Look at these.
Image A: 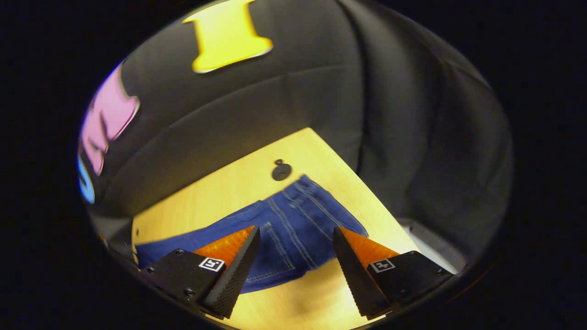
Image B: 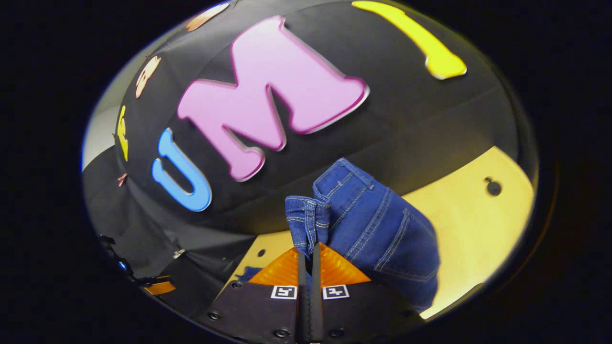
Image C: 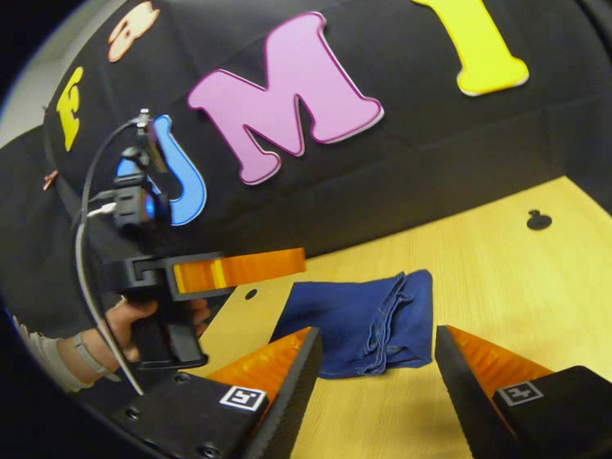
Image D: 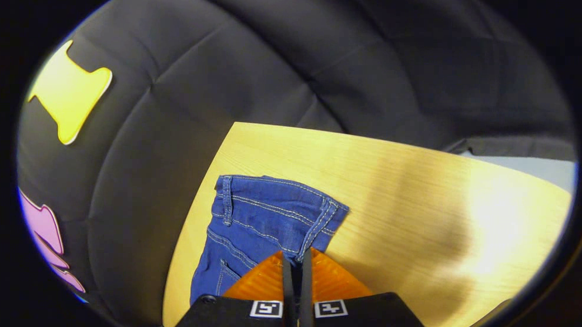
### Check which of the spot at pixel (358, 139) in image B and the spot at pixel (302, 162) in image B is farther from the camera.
spot at pixel (302, 162) in image B

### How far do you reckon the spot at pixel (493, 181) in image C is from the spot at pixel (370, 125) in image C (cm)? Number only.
32.1

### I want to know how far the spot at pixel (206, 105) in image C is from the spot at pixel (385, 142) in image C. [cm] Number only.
42.4

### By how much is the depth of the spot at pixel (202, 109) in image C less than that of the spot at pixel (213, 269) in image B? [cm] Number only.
10.8

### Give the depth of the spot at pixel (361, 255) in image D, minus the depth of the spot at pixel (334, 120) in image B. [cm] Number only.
-17.7

